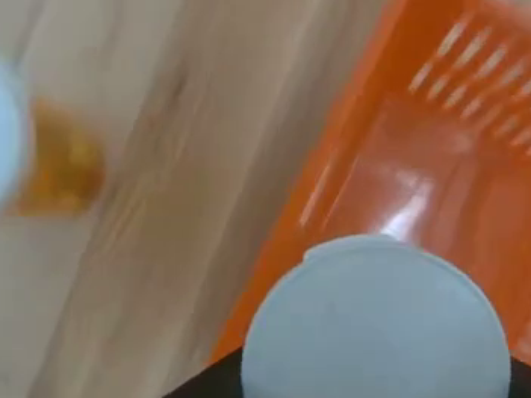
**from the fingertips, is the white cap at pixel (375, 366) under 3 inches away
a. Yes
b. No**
a

